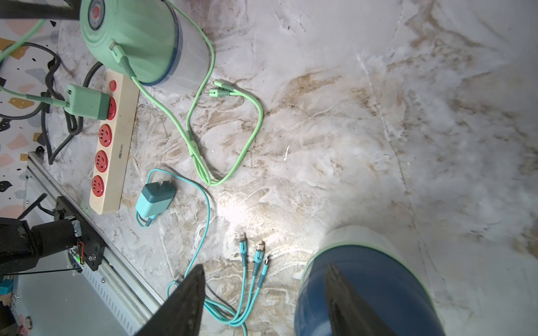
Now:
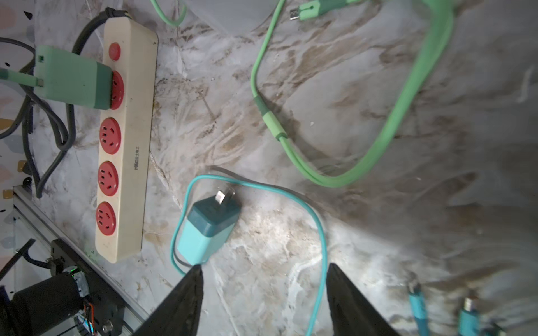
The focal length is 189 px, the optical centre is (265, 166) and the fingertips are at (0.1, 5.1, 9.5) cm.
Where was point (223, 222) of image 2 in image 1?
[161, 196]
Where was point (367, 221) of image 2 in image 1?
[230, 205]
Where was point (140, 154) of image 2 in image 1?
[123, 148]
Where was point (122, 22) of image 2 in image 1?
[119, 70]
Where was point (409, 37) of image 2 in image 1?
[252, 119]
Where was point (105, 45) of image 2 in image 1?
[107, 81]
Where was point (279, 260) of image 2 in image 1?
[192, 222]
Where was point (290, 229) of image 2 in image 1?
[198, 206]
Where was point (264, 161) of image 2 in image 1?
[190, 166]
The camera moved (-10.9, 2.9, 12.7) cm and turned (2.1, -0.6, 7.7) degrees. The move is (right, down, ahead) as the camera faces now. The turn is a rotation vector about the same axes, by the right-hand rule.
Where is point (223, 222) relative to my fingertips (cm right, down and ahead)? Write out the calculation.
Match in image 1: (161, 196)
Lens distortion: small
Corrected for the turn = (161, 196) rotated by (-2.1, 0.6, -7.7) degrees = (168, 217)
Disparity in x = 168 - 223 = -55 px
Pixels from centre = 168 - 265 = -97 px
Depth = (focal length * move right - pixels from centre * move ahead) / disparity = (189 * (-10.9) - (-97) * 12.7) / (-55) = (-2060.1 - (-1231.9)) / (-55) = -828.2 / (-55) = 15.1 cm
Right of the camera ~ -3.4 cm
Down from the camera ~ 4.2 cm
From the fingertips = (right, down, depth) - fingertips = (-3.4, 4.2, 15.1) - (0.1, 5.1, 9.5) = (-3.5, -0.9, 5.6) cm
Would closing now pinch that exact spot? no
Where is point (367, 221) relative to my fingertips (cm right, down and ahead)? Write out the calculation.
Match in image 1: (230, 205)
Lens distortion: small
Corrected for the turn = (230, 205) rotated by (-2.1, 0.6, -7.7) degrees = (238, 216)
Disparity in x = 238 - 367 = -129 px
Pixels from centre = 238 - 265 = -27 px
Depth = (focal length * move right - pixels from centre * move ahead) / disparity = (189 * (-10.9) - (-27) * 12.7) / (-129) = (-2060.1 - (-342.9)) / (-129) = -1717.2 / (-129) = 13.3 cm
Right of the camera ~ 7.2 cm
Down from the camera ~ 3.6 cm
From the fingertips = (right, down, depth) - fingertips = (7.2, 3.6, 13.3) - (0.1, 5.1, 9.5) = (7.1, -1.5, 3.8) cm
Would closing now pinch that exact spot? no
